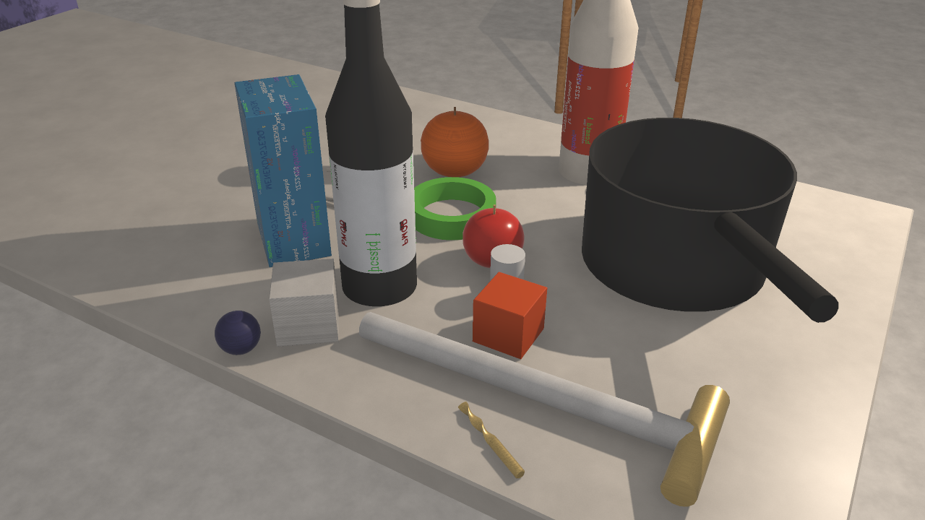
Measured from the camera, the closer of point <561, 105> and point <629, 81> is point <629, 81>.
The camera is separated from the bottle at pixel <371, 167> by 0.687 meters.
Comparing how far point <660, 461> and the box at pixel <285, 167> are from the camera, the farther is the box at pixel <285, 167>.
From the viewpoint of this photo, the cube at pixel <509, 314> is 0.691 meters away.
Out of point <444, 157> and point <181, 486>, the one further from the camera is point <181, 486>.
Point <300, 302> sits 0.699 meters from the camera.
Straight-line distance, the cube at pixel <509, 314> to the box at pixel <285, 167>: 0.266 meters.
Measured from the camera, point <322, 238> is 0.829 meters away.
